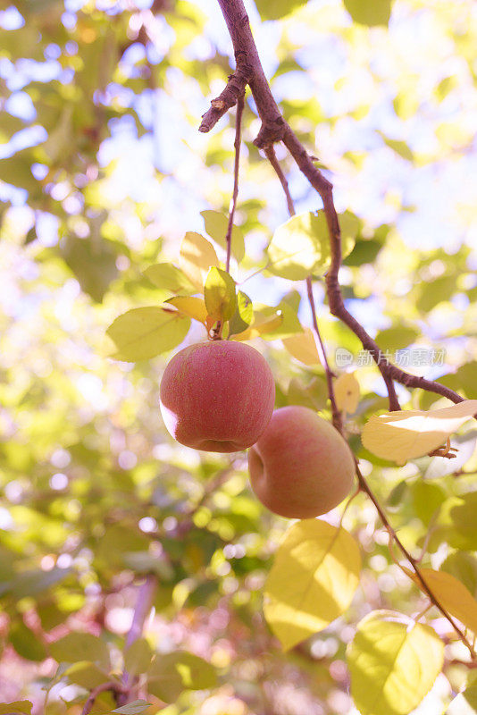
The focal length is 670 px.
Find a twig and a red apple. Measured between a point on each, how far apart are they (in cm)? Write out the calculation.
Twig: at (310, 297), depth ≈ 50.6 cm
Red apple: at (217, 396), depth ≈ 40.0 cm
Gap in the image plane ≈ 9.6 cm
Depth gap = 50.6 - 40.0 = 10.6 cm
Straight-line distance = sqrt(gap in the image plane^2 + depth gap^2) = sqrt(9.6^2 + 10.6^2) = 14.3 cm
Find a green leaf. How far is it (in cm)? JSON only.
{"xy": [310, 580], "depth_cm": 47.8}
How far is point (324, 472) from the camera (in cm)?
45.5
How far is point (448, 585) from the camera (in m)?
0.450
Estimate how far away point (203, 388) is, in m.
0.402
